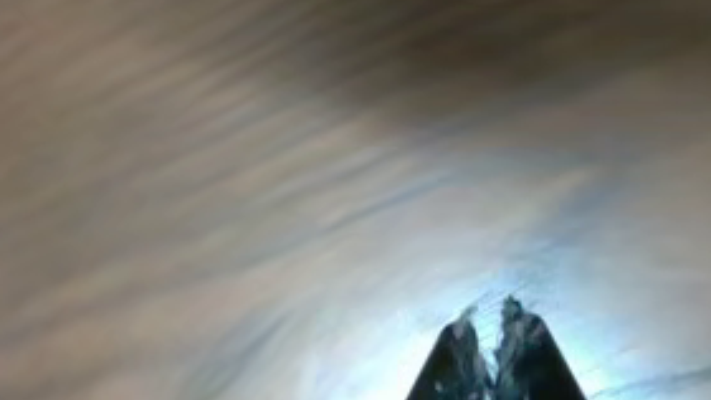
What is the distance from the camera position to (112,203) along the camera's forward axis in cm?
18.9

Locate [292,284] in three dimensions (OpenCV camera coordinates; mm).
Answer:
(-13, 18, 184)

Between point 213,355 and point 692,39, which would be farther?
point 213,355

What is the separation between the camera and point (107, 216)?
0.19 meters

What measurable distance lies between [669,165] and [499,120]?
1.45 inches

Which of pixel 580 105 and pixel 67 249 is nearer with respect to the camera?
pixel 580 105

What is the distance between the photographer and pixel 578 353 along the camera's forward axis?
17.6 cm

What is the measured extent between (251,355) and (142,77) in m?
0.07

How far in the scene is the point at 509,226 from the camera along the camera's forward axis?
0.17 metres

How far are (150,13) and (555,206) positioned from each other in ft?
0.31

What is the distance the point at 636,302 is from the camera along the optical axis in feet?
0.56

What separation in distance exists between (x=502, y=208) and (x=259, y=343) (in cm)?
6.1

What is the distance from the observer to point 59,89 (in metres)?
0.19

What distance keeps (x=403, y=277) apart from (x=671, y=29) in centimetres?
7.7

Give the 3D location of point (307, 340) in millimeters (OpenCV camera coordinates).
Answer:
(-10, 30, 186)

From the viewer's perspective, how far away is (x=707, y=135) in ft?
0.53

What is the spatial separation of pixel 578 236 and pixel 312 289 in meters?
0.06

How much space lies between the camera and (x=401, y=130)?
0.571ft

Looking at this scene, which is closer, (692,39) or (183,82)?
(692,39)

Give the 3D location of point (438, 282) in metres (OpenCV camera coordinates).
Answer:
(0.018, 0.017, 0.178)

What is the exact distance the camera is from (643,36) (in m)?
0.16
